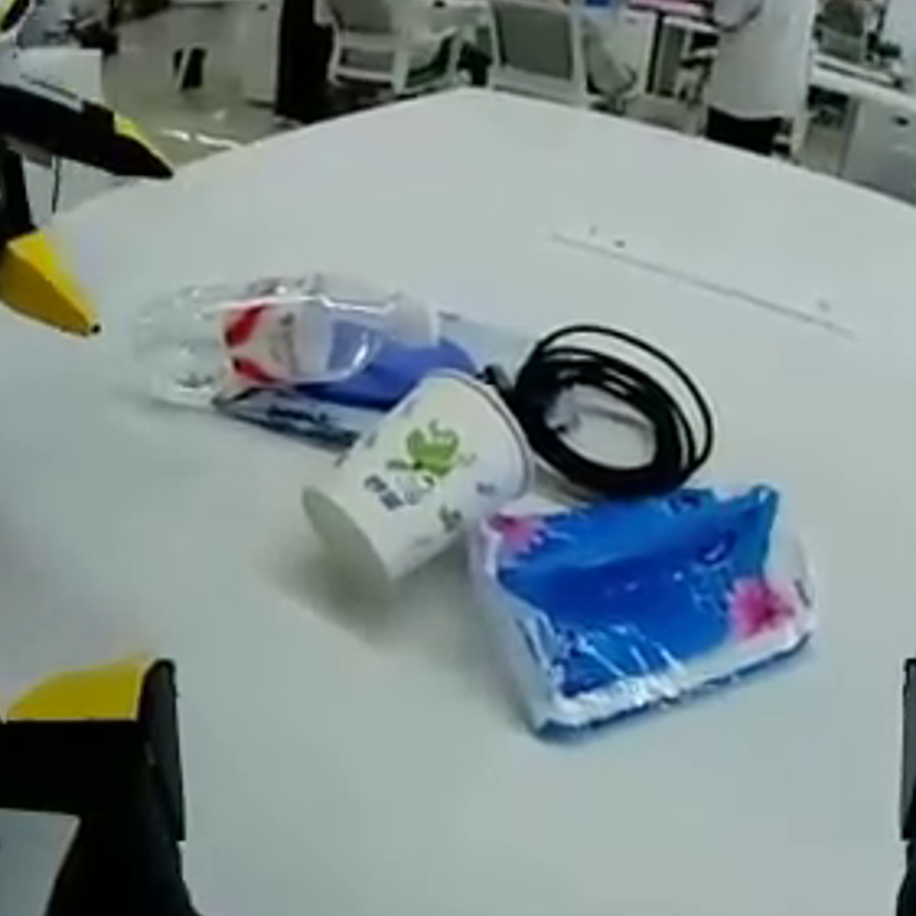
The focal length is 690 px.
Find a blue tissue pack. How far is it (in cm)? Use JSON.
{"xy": [634, 604], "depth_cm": 26.4}
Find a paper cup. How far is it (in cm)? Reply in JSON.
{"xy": [444, 458], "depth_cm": 27.3}
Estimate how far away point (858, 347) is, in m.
0.532
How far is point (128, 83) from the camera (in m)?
4.320
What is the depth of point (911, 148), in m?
2.731
